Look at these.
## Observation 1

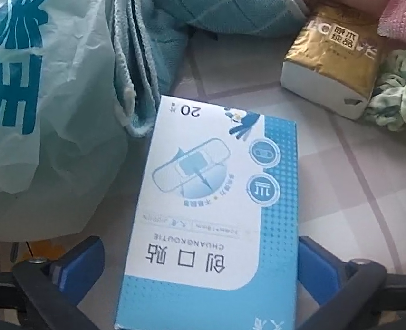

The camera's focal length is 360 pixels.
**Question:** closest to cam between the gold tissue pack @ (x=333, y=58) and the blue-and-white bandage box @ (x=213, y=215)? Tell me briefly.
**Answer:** Should be the blue-and-white bandage box.

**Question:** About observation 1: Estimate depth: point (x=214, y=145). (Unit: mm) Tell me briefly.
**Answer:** Somewhere near 156 mm.

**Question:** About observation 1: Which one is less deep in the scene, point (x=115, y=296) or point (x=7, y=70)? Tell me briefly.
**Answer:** Point (x=7, y=70) is closer to the camera.

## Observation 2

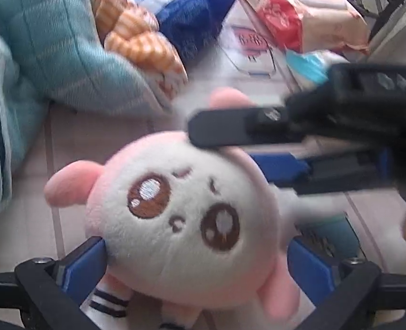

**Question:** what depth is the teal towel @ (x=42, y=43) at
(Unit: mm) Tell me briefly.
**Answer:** Close to 198 mm.

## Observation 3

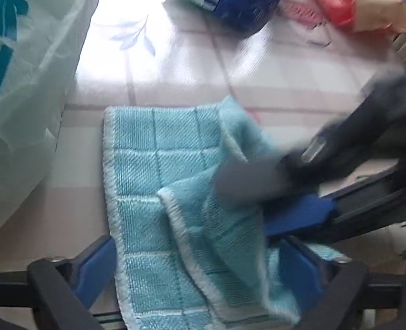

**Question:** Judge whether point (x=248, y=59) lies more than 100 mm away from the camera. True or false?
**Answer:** True

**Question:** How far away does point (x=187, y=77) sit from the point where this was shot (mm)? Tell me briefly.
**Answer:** The depth is 251 mm.

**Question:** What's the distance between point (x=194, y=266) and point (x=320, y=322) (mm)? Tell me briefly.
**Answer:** Straight line: 114 mm.

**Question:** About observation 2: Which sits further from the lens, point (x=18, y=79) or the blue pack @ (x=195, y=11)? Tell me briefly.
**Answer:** The blue pack @ (x=195, y=11) is the farther one.

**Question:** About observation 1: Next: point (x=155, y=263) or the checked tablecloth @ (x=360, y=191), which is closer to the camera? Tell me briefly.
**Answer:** Point (x=155, y=263).

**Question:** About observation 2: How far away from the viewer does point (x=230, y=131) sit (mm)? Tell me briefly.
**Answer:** Approximately 161 mm.

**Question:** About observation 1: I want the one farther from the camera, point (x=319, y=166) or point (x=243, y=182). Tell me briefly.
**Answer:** Probably point (x=319, y=166).

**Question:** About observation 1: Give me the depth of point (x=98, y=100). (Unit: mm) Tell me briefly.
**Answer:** Looks like 140 mm.

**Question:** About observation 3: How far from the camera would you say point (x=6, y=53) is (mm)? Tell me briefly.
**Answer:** The depth is 100 mm.

